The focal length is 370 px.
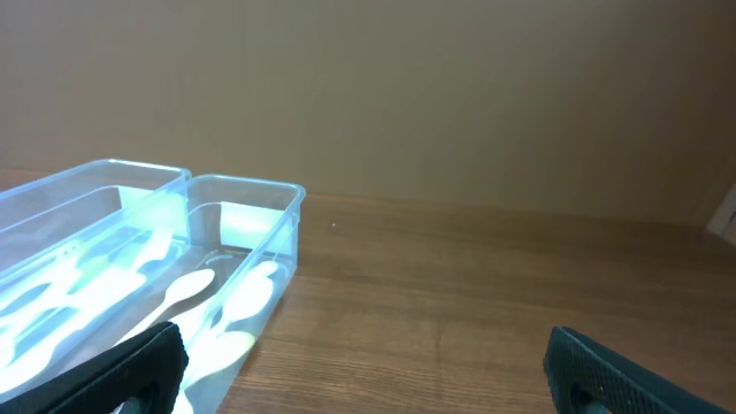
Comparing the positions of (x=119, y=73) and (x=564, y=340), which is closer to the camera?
(x=564, y=340)

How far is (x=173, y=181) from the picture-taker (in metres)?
0.40

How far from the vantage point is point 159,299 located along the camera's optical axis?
0.38 meters

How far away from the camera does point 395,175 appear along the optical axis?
0.62 metres

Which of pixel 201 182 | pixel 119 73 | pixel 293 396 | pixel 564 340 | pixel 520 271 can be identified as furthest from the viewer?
pixel 119 73

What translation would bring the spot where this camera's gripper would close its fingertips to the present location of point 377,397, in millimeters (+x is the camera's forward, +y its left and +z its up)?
(199, -11, -117)

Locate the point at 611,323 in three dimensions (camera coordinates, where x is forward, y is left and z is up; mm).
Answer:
(389, -260, -124)

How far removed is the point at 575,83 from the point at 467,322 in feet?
1.28

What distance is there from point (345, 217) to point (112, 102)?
0.42 meters

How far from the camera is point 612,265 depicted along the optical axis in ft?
1.63

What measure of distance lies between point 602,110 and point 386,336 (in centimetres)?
46.9

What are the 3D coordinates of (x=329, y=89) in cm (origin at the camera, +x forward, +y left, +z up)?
(56.3, 5.3, 17.6)

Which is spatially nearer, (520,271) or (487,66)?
(520,271)

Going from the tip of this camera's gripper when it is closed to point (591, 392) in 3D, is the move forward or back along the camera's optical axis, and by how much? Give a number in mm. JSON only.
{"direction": "back", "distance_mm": 18}

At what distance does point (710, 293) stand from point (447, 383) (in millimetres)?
382

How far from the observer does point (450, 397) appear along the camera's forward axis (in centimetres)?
29.8

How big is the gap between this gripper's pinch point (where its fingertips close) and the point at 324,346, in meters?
0.26

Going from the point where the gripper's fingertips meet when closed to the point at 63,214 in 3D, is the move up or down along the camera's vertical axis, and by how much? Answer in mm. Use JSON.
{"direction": "up", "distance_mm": 25}

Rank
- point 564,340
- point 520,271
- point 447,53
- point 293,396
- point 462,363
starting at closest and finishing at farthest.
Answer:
1. point 564,340
2. point 293,396
3. point 462,363
4. point 520,271
5. point 447,53

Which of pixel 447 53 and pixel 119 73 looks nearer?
pixel 447 53

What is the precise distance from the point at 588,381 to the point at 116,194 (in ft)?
1.72

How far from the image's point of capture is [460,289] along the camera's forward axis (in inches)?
16.83

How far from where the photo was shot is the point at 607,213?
2.049ft

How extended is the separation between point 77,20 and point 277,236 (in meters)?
0.49

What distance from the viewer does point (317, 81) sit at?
0.56 m

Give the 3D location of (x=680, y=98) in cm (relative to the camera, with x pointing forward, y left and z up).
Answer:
(53.6, -45.8, 15.6)

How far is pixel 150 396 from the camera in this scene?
8.2cm
